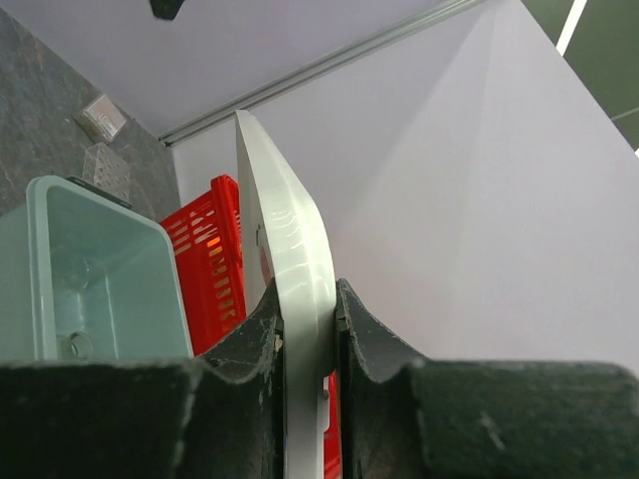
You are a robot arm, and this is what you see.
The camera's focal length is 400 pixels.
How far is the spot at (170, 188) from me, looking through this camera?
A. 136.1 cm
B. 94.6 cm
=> B
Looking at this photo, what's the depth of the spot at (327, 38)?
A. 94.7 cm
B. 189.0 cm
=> A
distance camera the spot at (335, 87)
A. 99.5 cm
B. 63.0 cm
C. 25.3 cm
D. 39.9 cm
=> A
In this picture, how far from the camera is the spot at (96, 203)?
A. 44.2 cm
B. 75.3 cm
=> A
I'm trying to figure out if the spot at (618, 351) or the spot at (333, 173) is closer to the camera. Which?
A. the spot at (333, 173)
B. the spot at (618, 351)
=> B
